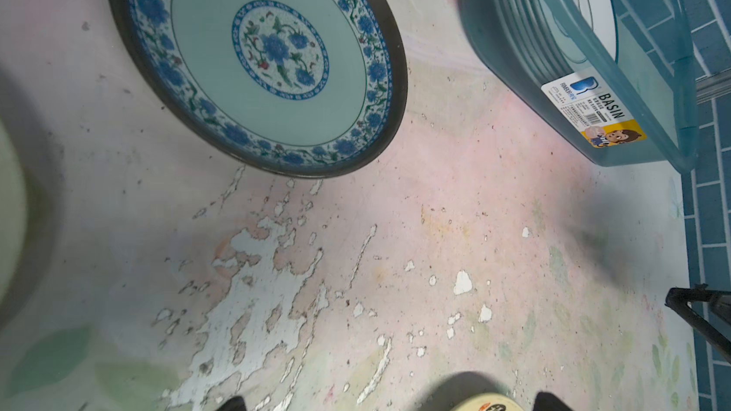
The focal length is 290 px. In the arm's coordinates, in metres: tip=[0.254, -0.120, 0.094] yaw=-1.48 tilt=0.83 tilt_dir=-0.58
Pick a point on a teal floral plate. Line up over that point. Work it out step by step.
Teal floral plate: pixel (262, 39)
Going straight down, the gripper lands at: (307, 348)
Offset right in the picture ≈ -0.033 m
Offset up in the picture ≈ 0.163 m
Picture right, in the arm's axes = (cos(yaw), sin(yaw)) = (cos(-1.48), sin(-1.48)) = (0.091, -0.996)
Picture up, in the arm's axes = (-sin(yaw), cos(yaw)) = (0.996, 0.091)
Move = offset right × picture right + offset up × picture up = -0.033 × (0.091, -0.996) + 0.163 × (0.996, 0.091) = (0.159, 0.048) m
Goal = tip + move = (0.254, -0.120) + (0.159, 0.048) = (0.413, -0.072) m
Length of the move = √(0.159² + 0.048²) = 0.166 m
Lined up before moving (within 0.02 m)? 0.166 ≥ 0.02, so no
